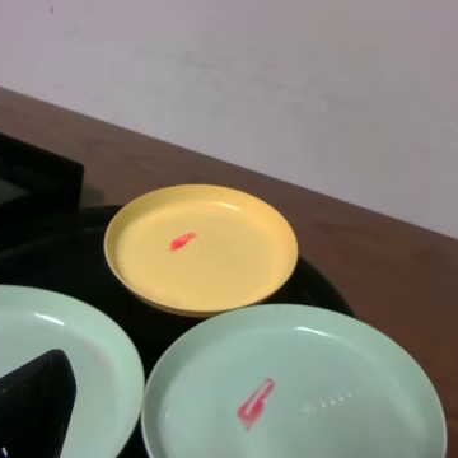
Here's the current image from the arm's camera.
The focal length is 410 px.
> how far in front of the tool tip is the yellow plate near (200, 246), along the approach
11.8 inches
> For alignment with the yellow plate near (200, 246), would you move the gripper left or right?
left
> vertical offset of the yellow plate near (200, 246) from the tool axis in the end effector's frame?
down by 4.7 inches
